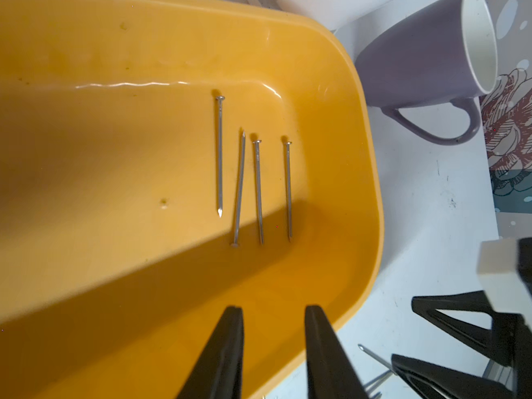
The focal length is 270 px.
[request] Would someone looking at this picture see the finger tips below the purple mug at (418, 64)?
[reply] Yes.
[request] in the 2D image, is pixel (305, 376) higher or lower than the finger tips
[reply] Lower.
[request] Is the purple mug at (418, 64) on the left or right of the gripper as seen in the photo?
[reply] Right.
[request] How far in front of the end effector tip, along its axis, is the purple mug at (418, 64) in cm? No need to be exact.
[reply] ~17 cm.
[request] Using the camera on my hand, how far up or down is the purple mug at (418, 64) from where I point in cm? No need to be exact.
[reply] 5 cm up.
